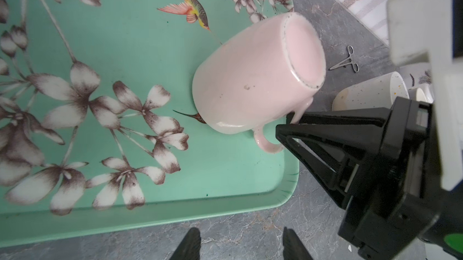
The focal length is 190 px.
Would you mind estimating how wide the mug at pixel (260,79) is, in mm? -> 85 millimeters
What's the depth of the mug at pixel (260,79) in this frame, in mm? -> 129 millimeters
